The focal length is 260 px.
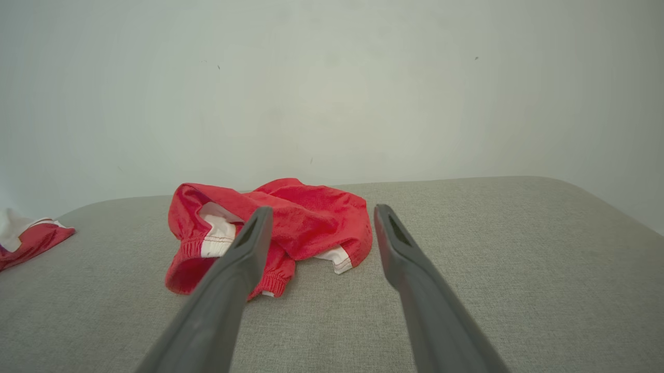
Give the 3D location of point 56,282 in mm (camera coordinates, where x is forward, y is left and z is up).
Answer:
(298, 339, -121)

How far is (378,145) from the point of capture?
62.5 centimetres

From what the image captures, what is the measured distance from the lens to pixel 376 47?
1.771 feet

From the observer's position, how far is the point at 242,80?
59.3cm

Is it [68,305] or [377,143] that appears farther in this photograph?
[377,143]

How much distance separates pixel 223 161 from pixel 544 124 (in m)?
0.787

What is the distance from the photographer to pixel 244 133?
64.8 centimetres

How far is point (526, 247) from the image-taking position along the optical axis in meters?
0.274

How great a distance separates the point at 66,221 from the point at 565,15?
3.528 feet

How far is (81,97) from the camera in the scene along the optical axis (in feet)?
2.158

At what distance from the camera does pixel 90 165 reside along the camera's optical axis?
74.4 cm

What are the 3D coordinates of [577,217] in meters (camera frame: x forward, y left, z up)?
(0.321, -0.324, -0.042)

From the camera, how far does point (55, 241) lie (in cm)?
38.5

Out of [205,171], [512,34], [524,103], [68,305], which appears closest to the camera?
[68,305]

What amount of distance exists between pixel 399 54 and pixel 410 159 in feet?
0.782

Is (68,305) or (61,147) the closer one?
(68,305)

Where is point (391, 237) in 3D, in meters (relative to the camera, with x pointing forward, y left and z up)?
(0.087, -0.021, -0.018)

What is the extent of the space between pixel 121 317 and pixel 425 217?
35.9 cm

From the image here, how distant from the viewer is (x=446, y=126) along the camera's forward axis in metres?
0.590

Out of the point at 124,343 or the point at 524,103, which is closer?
the point at 124,343

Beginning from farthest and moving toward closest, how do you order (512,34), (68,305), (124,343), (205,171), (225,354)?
(205,171) > (512,34) > (68,305) > (124,343) > (225,354)

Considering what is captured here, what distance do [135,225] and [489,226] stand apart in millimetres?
525

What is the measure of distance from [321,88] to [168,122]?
410 mm
